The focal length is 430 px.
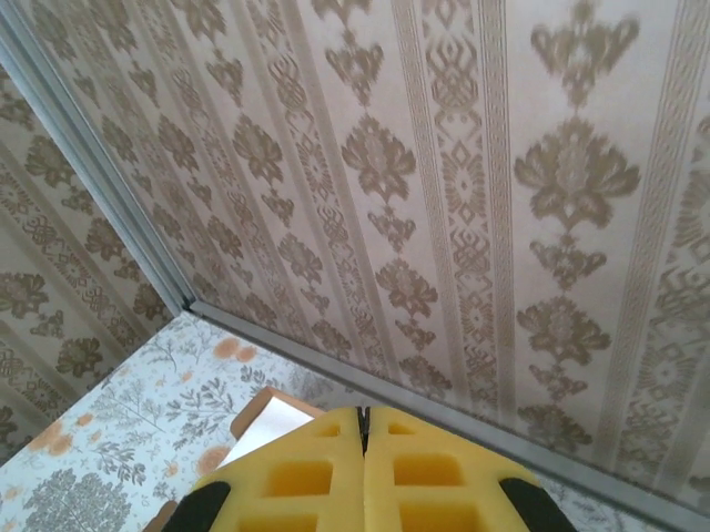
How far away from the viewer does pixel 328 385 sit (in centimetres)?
54.8

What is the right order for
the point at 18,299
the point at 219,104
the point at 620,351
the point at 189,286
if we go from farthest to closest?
the point at 189,286 > the point at 18,299 > the point at 219,104 > the point at 620,351

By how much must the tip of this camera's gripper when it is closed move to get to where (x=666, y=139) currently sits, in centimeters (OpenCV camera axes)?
(15.4, -9.9, 12.2)

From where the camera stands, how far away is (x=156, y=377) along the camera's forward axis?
632mm

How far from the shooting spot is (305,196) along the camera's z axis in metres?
0.419

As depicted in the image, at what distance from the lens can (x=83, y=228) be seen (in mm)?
652

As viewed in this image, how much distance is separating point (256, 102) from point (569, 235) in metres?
0.273

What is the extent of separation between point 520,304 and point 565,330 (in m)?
0.038

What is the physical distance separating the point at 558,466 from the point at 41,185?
73.2 centimetres

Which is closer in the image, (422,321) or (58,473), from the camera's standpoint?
(422,321)

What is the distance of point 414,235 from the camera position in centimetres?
36.5

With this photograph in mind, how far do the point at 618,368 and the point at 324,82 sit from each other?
1.011 ft

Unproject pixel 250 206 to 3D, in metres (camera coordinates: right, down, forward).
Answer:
(-0.122, -0.067, 0.491)

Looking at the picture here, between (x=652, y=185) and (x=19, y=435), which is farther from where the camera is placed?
(x=19, y=435)

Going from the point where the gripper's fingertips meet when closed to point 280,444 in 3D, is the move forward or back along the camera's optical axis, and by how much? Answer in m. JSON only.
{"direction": "back", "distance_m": 0.019}

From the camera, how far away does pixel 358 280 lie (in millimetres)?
456

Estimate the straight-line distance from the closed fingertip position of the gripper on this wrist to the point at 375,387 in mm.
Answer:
471

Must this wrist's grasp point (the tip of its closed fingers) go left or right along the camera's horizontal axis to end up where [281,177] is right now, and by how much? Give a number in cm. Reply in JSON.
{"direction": "left", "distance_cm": 7.6}

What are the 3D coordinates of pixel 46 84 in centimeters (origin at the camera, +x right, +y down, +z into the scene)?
(-40.5, -23.5, 55.5)

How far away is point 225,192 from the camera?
0.503 meters

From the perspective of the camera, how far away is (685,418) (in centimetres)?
31.9

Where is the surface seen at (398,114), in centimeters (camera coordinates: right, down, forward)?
(2.8, -10.4, 29.9)

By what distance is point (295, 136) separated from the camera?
1.228 feet

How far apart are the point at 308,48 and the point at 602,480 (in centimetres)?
45.4

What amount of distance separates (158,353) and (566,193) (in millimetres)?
628

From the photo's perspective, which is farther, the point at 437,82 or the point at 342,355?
the point at 342,355

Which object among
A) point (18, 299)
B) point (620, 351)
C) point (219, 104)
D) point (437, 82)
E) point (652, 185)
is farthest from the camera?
point (18, 299)
